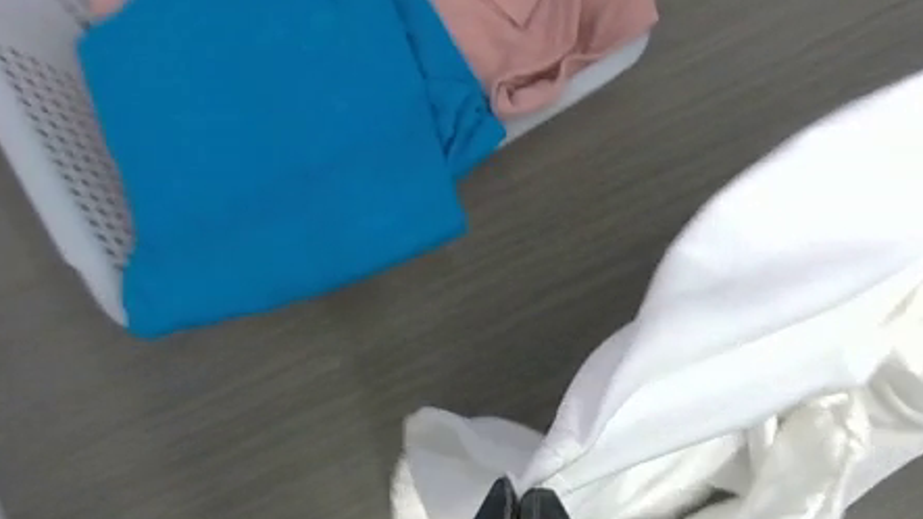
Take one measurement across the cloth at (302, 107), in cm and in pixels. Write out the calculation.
Physical size ≈ 20.1 cm
Edges: (128, 197), (444, 34)
Size in pixels = √((444 − 128)² + (197 − 34)²) = 356 px
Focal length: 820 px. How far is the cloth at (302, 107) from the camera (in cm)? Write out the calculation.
Distance from the camera = focal length × physical size ÷ size in pixels = 820 × 20.1 ÷ 356 = 46.3 cm
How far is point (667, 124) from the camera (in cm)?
55.8
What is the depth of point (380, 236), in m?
0.41
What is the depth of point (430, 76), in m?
0.46
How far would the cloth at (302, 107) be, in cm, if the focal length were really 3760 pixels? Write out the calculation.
Distance from the camera = focal length × physical size ÷ size in pixels = 3760 × 20.1 ÷ 356 = 212.3 cm
